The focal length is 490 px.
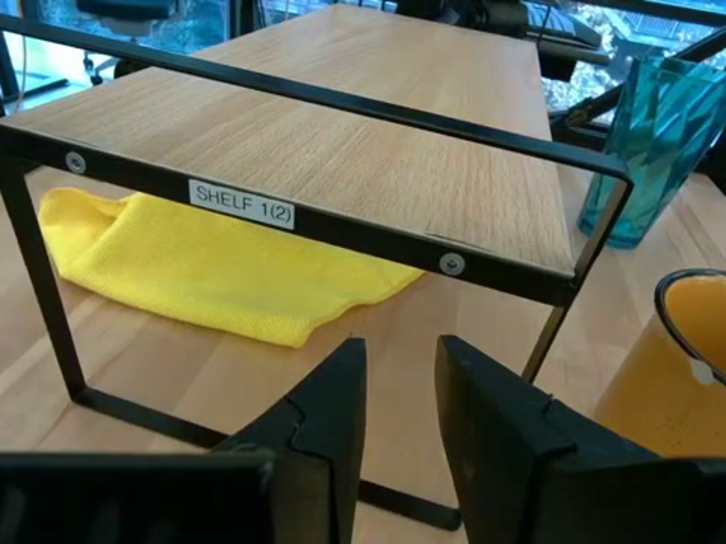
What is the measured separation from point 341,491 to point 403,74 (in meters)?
0.263

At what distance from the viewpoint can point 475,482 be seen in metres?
0.079

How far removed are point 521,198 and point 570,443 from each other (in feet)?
0.395

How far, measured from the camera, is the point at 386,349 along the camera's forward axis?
0.991 ft

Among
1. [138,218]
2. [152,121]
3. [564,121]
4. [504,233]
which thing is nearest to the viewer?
[504,233]

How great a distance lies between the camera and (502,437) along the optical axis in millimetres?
68

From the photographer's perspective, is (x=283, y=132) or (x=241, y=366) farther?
(x=241, y=366)

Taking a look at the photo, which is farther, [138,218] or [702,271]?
[138,218]

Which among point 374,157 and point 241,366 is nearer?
point 374,157

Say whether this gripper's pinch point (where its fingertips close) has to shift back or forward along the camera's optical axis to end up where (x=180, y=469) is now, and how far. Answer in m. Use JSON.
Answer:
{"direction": "back", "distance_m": 0.075}

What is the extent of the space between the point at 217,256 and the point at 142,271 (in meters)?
0.047

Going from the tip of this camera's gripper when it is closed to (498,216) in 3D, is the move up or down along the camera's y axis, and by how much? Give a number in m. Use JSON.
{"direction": "up", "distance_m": 0.038}

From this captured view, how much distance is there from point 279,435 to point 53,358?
0.823 ft

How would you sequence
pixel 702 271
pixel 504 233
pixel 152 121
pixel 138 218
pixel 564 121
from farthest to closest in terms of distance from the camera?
pixel 564 121
pixel 138 218
pixel 702 271
pixel 152 121
pixel 504 233

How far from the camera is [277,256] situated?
1.111 feet

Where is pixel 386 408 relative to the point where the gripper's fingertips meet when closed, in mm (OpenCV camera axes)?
(4, 54, 157)

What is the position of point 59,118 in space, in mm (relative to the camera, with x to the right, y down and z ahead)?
(-105, -53, 168)

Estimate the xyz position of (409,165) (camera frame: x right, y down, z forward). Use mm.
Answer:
(16, -38, 175)

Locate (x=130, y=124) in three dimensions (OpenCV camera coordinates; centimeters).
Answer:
(-8.2, -5.2, 17.2)

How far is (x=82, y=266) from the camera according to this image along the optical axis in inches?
11.88

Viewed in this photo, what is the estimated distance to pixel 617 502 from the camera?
0.043 metres

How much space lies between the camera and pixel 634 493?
4.1 centimetres

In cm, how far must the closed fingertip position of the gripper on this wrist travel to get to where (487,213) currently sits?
6.8

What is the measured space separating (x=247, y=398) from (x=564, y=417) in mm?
215

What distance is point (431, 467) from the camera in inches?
9.53

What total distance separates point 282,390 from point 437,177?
153 mm

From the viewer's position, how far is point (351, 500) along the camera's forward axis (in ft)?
0.262
